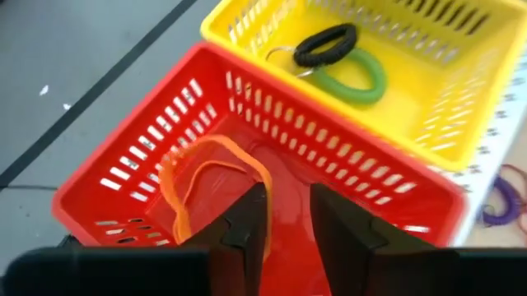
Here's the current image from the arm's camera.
1. Teleop check — nudging the hand 3 inches forward, would it still be short of the basket located at column 141, row 193? True or false?
false
2. Say whether the arm needs to shift left or right to align with the basket located at column 141, row 193.
left
